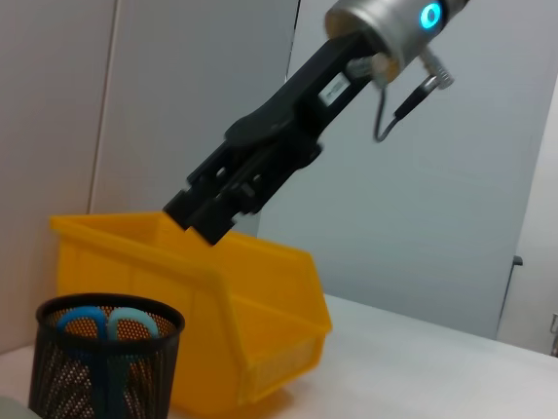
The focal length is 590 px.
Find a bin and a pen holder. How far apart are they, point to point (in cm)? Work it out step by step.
Bin: at (247, 295), depth: about 56.5 cm
Pen holder: at (100, 389), depth: about 31.6 cm
Gap in the image plane: about 6.3 cm
Depth gap = 56.5 - 31.6 = 24.9 cm
Distance = sqrt(gap in the image plane^2 + depth gap^2) = sqrt(6.3^2 + 24.9^2) = 25.7 cm
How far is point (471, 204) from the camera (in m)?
0.91
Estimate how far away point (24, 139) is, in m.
0.48
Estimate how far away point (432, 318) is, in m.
0.94
